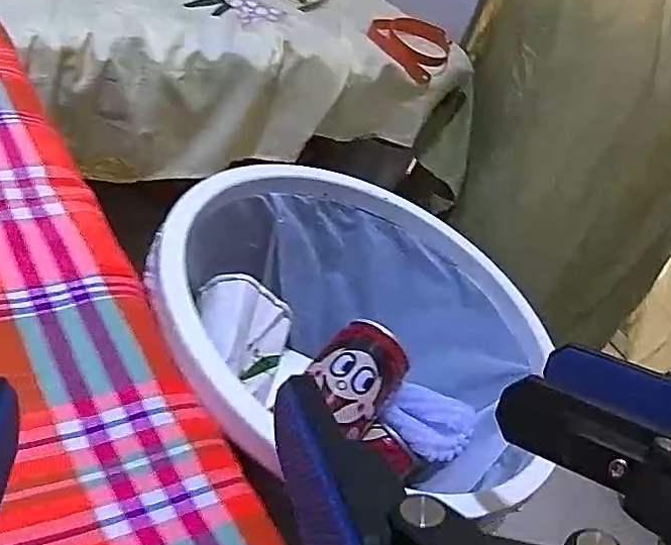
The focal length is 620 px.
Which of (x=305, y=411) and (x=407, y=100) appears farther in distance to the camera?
(x=407, y=100)

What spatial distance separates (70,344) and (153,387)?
1.45 inches

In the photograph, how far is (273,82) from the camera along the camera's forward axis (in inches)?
32.14

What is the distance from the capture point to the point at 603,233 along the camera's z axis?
1025 millimetres

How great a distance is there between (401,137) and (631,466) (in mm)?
972

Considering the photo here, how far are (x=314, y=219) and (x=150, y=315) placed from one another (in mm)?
178

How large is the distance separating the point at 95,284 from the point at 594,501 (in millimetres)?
1169

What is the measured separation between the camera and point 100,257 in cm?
26.4

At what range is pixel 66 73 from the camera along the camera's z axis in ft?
1.972

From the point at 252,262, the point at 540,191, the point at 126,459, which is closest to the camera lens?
the point at 126,459

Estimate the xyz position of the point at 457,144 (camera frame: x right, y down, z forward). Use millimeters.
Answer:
(247, -240, 1194)

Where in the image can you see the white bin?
[204,242]

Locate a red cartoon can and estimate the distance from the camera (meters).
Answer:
[365, 373], 0.353 meters

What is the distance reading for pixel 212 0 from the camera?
2.654 feet

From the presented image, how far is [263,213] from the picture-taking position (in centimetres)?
38.5

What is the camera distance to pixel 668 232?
995 mm

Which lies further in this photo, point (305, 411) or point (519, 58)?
point (519, 58)

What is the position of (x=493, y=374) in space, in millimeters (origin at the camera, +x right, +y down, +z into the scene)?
(103, 64, 385)

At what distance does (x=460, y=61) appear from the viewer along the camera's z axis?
110.0 cm
